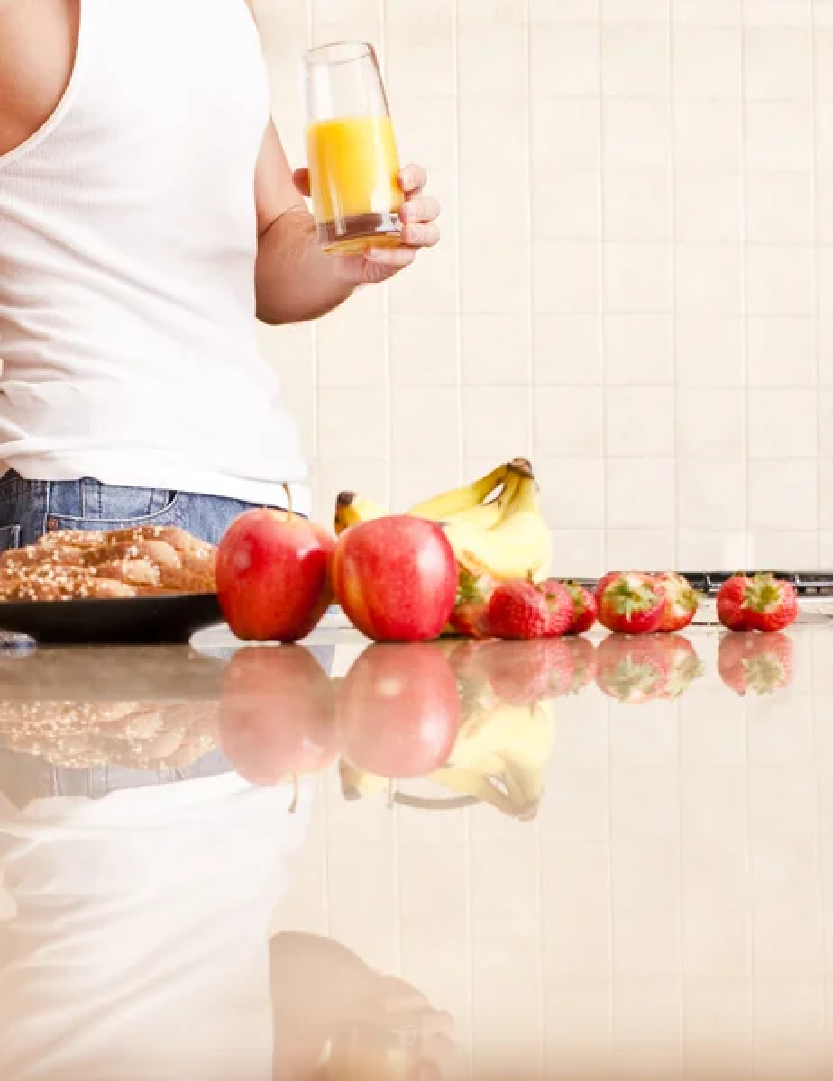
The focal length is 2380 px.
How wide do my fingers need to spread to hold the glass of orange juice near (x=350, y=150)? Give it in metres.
About 0.06 m, judging by the image.
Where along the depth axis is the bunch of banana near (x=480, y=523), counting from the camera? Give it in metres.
Roughly 1.63 m.
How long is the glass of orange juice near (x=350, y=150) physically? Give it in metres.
About 0.15 m.
